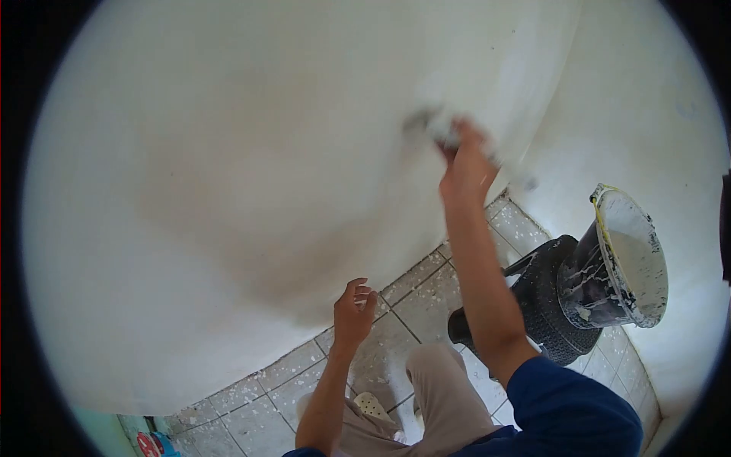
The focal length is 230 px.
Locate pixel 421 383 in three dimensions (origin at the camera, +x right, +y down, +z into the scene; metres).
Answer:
(0.093, 0.369, 0.456)

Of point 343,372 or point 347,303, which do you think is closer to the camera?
point 343,372

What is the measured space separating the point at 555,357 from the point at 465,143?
0.565m

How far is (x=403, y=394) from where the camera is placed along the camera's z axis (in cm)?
66.7

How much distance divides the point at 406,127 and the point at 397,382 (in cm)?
79.3

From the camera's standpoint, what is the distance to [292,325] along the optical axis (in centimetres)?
58.4

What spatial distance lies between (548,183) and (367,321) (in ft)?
3.160

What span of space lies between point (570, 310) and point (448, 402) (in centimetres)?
32.6

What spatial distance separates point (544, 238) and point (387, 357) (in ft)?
3.198

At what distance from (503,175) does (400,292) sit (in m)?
0.803

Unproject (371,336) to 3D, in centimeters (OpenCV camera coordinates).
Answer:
(-3.9, 40.3, 79.2)

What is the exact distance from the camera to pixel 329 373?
333 mm

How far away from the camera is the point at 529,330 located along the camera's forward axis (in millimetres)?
435

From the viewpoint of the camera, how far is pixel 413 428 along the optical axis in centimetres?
56.9

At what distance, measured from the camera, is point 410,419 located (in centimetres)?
60.3

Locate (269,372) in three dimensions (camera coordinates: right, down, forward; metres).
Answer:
(-0.427, 0.552, 0.684)

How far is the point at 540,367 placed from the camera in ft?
0.605

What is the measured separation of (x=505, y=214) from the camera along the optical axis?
1086 mm

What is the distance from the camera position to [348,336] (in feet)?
1.196
